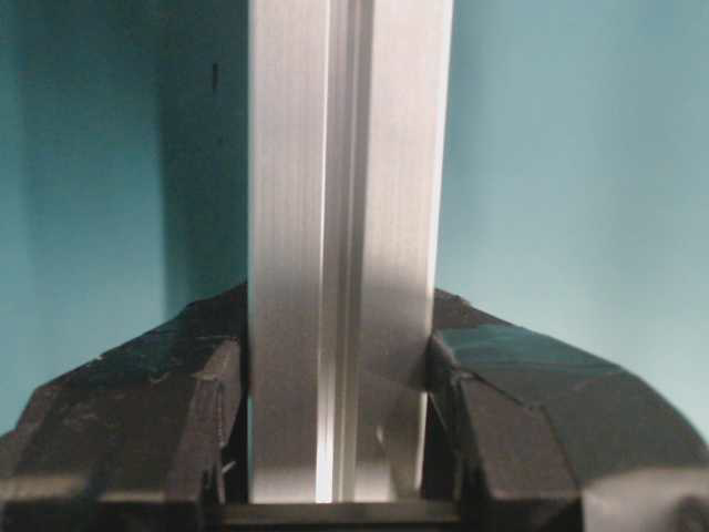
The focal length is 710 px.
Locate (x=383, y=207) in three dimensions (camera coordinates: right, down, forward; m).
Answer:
(0.007, -0.008, 0.110)

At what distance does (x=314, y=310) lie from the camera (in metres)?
0.113

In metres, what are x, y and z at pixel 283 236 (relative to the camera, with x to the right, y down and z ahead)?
(-0.009, -0.004, 0.110)

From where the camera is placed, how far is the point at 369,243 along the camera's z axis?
0.362 ft

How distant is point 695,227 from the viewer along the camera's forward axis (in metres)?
0.179

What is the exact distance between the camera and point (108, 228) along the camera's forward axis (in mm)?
172

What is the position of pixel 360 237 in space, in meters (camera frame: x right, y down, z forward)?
(0.003, -0.004, 0.111)

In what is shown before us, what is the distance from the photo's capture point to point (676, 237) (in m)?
0.181

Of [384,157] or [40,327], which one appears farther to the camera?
[40,327]

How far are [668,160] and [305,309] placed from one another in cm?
11.4

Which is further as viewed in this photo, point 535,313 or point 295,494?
point 535,313

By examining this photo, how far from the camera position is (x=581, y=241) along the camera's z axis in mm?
181

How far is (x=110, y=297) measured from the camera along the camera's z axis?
17.6 centimetres

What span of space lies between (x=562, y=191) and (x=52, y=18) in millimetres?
129

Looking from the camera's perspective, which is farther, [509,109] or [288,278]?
[509,109]

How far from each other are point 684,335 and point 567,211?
47mm

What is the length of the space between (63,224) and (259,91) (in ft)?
0.287

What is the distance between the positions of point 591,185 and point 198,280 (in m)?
0.102

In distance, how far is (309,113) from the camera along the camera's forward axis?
4.20 inches

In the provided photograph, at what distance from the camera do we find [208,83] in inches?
6.47

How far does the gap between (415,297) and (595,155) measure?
89mm
